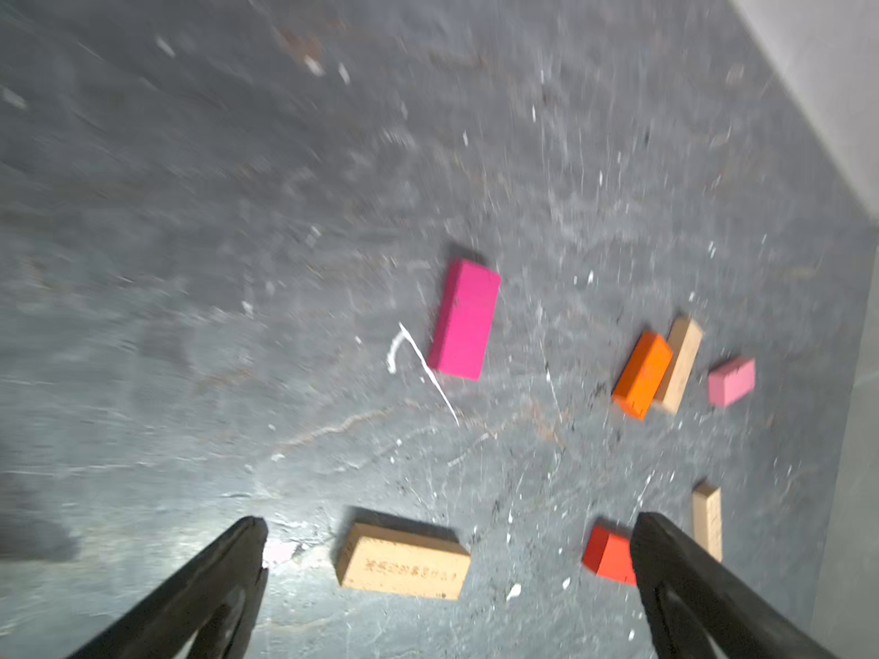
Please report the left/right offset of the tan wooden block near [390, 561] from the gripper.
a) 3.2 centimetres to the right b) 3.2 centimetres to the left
b
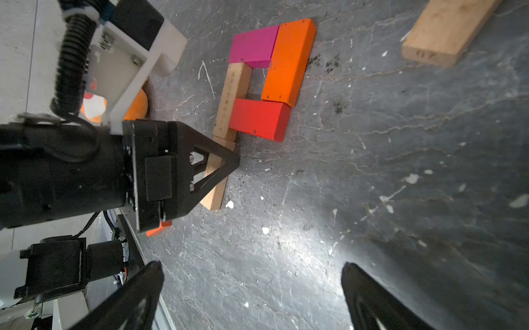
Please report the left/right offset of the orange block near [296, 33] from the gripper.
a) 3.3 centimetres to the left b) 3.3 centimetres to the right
b
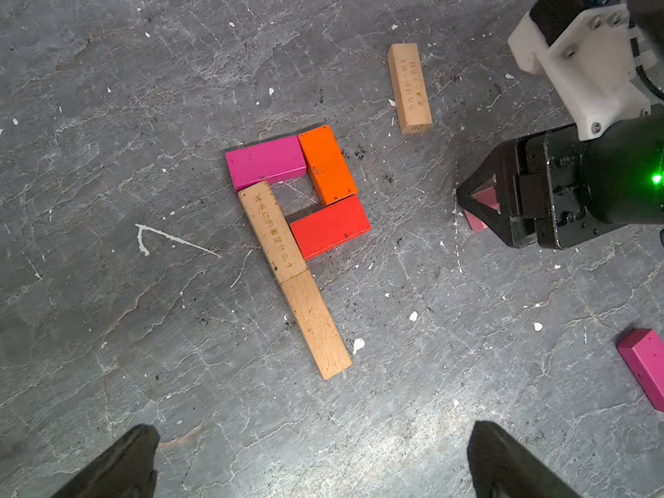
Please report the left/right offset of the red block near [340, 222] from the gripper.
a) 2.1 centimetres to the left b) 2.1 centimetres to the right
b
